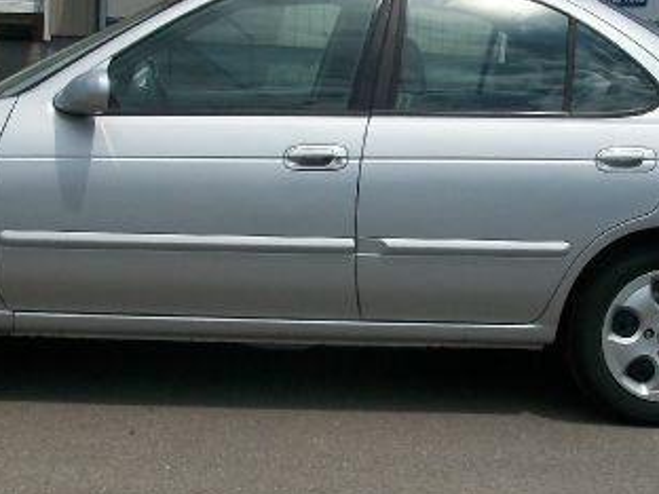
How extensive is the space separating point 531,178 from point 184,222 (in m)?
1.23

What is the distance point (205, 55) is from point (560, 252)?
1.46m

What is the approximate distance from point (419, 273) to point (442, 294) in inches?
4.7

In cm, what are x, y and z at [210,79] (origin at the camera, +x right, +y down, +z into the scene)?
(-44, -61, 495)

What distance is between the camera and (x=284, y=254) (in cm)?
483

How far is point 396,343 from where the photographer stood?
502cm

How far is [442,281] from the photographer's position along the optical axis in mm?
4890

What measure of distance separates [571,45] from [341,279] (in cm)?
123

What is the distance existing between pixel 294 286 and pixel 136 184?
67 centimetres

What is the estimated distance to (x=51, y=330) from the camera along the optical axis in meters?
4.94

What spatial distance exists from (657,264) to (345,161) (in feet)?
3.89

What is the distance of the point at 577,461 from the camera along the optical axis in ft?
15.5

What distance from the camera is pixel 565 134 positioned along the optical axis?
490cm

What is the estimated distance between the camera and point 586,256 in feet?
16.1

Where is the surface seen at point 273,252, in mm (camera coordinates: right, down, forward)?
(-198, 18, 4826)

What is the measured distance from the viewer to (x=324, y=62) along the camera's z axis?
16.3 feet

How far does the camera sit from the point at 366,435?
492 cm

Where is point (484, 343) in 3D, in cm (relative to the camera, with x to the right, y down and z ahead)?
(56, 35, 502)
